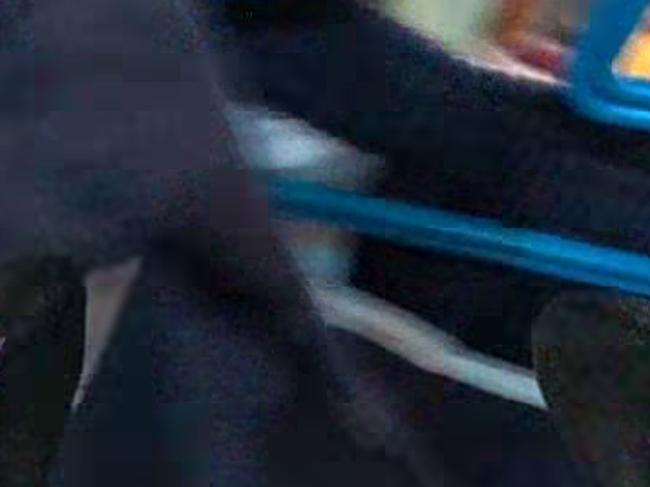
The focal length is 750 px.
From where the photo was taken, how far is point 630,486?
3.30 inches

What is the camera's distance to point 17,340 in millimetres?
72

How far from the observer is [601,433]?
3.57 inches

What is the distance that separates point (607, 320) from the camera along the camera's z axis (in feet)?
0.302
